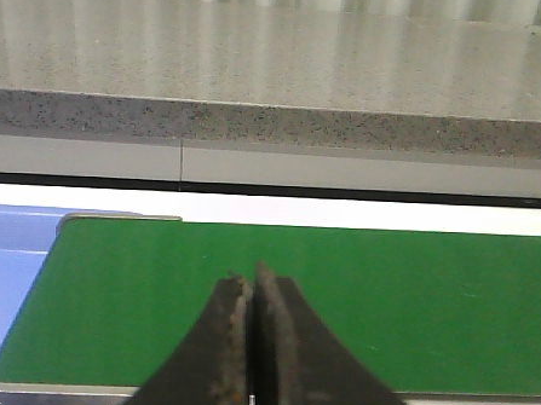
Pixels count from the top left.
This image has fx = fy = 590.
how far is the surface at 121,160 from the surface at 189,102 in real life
9.5 cm
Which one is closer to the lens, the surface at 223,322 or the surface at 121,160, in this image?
the surface at 223,322
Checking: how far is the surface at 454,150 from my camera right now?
58.9 cm
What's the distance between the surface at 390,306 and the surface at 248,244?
9.7 cm
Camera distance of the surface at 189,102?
54.7 cm
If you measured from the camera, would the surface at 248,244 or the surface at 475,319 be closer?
the surface at 475,319
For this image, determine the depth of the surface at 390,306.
33.2 cm
